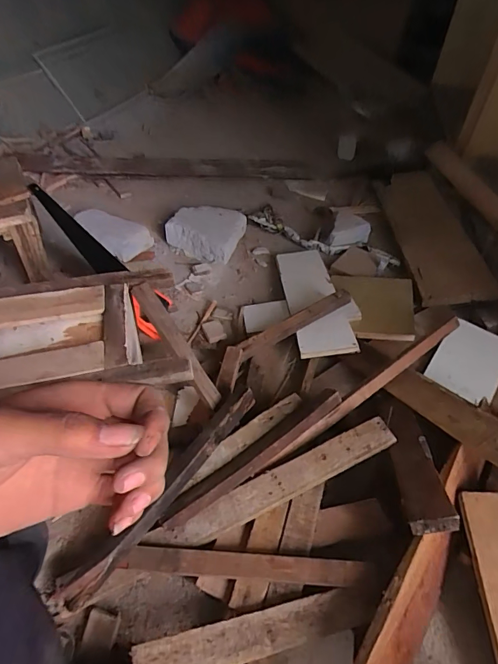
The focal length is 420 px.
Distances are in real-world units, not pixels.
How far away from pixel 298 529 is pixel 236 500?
105 mm

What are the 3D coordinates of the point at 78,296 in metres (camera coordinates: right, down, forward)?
(-0.289, -0.061, 0.717)

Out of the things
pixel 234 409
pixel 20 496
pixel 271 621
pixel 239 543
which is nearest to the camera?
pixel 20 496

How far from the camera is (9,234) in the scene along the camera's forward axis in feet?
2.974

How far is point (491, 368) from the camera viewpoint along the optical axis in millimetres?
873

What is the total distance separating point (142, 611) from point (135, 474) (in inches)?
20.36

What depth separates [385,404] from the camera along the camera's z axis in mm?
767

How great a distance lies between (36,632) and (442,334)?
813 mm

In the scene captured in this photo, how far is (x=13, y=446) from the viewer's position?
181mm

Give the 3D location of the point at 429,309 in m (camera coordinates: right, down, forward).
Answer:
(0.445, -0.056, 1.035)

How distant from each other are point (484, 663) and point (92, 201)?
148.7 centimetres

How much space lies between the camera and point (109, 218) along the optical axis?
117.0cm

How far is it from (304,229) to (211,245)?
399 mm

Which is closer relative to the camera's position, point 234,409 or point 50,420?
point 50,420

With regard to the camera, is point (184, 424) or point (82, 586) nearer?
point (82, 586)

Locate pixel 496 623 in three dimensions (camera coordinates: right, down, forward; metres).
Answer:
(0.325, 0.383, 0.552)

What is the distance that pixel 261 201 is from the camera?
1.454m

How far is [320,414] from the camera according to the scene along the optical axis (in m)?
0.735

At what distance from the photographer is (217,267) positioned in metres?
1.137

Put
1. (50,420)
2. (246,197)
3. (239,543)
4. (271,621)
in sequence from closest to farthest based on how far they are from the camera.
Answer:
(50,420), (271,621), (239,543), (246,197)

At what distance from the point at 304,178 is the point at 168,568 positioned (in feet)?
4.447

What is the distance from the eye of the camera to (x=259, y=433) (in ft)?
2.422

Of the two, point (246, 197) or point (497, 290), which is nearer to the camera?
point (497, 290)
